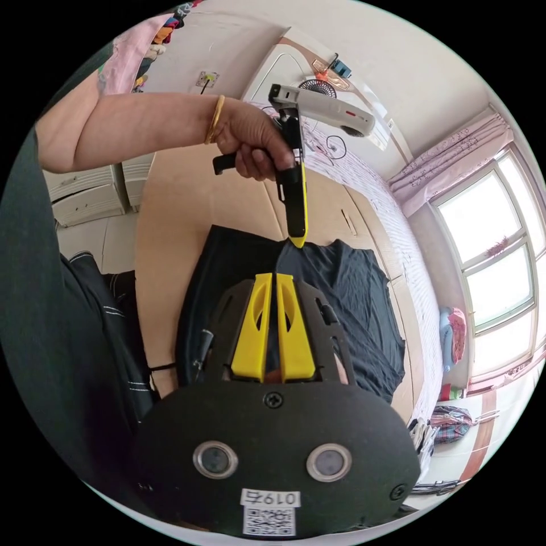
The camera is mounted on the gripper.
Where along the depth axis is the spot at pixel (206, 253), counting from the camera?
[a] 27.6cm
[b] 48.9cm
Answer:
[a] 27.6cm
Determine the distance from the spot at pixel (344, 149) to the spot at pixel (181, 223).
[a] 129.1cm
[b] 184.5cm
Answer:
[b] 184.5cm
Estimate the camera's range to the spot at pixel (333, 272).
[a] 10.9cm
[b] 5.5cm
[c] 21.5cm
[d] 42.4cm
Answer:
[d] 42.4cm
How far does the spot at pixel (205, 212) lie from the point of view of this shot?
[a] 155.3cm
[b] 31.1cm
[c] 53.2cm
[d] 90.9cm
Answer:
[b] 31.1cm
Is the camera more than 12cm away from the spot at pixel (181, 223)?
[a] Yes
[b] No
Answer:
[a] Yes
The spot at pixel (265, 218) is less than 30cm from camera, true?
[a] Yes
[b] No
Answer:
[b] No
